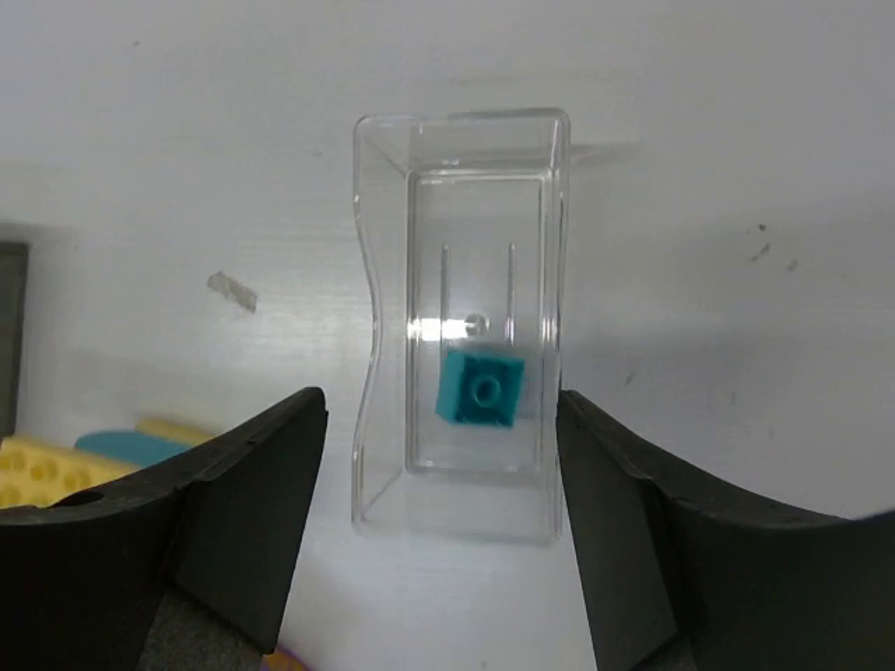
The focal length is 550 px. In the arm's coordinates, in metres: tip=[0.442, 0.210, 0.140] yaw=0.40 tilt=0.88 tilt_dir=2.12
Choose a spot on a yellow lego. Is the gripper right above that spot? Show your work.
Yellow lego: pixel (38, 471)
Where the gripper would land: (487, 375)
Gap right in the image ~ -0.187 m
Gap up in the image ~ -0.041 m
Image right, in the arm's axes = (cos(yaw), sin(yaw)) = (cos(0.40), sin(0.40)) = (0.921, 0.389)
Image up, in the arm's axes = (-sin(yaw), cos(yaw)) = (-0.389, 0.921)
Move = gap right * image right + gap up * image up = -0.187 * (0.921, 0.389) + (-0.041) * (-0.389, 0.921) = (-0.156, -0.111) m
New position = tip + move = (0.442, 0.210) + (-0.156, -0.111) = (0.286, 0.099) m
Length of the move = sqrt((-0.156)**2 + (-0.111)**2) = 0.191 m
Lined up (within 0.02 m)? 0.191 >= 0.02, so no
